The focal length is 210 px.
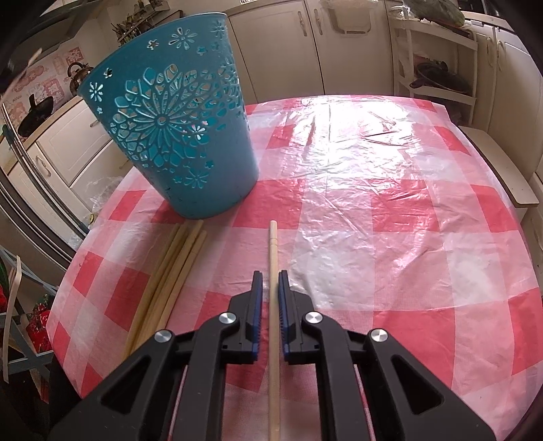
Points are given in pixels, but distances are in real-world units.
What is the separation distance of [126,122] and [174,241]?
115mm

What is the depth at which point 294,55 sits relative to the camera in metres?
0.753

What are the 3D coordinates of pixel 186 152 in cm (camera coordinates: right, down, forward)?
(-6.0, -5.2, 13.2)

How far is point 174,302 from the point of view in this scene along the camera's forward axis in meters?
0.139

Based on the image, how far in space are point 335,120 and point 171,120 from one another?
215 mm

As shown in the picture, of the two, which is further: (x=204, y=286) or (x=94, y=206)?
(x=94, y=206)

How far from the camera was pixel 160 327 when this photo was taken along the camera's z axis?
0.125 metres

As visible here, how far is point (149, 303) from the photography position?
0.464 ft

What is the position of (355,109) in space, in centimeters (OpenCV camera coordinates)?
(12.1, -17.0, 25.0)

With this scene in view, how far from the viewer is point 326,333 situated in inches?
2.69

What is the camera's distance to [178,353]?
0.204 feet

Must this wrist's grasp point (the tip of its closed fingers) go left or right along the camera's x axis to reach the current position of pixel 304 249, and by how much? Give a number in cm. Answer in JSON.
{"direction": "right", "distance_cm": 2.2}

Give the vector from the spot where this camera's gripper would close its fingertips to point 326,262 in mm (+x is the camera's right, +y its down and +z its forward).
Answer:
(35, -13, 2)

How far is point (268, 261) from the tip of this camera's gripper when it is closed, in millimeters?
20

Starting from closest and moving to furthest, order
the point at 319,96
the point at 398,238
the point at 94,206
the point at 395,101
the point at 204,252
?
the point at 398,238, the point at 204,252, the point at 395,101, the point at 319,96, the point at 94,206

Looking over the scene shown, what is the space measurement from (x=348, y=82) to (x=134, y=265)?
3.667ft

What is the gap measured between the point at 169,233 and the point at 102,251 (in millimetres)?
119

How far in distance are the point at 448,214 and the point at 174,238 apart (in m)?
0.239

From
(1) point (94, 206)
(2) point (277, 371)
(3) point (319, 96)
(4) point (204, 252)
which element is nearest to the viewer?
(2) point (277, 371)

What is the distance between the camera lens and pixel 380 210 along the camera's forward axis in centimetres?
14.4

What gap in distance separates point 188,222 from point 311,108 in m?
0.245

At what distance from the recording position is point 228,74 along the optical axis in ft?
0.386

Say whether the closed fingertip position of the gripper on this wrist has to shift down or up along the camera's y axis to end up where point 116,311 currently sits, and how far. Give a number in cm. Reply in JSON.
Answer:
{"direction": "down", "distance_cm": 4.2}

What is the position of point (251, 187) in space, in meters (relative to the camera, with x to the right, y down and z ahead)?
(-0.019, -0.037, 0.193)

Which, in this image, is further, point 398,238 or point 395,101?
point 395,101

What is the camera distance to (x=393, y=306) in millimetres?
100

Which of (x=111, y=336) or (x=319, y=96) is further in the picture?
(x=319, y=96)
